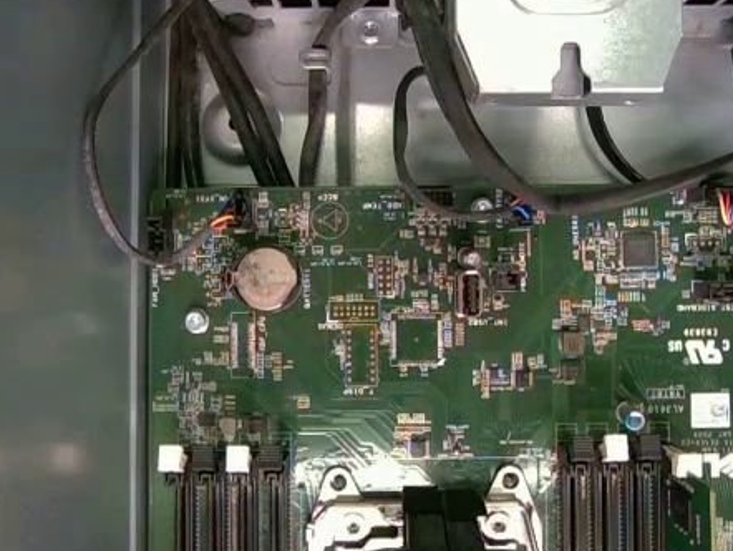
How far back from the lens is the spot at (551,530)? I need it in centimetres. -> 21.5 centimetres.
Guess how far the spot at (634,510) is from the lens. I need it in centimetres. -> 21.2 centimetres.
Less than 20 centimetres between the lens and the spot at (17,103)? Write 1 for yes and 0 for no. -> 1
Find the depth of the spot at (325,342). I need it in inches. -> 8.6 inches.
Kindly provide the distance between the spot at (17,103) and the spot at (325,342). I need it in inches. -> 4.5 inches.
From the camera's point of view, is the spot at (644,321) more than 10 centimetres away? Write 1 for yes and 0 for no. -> 1
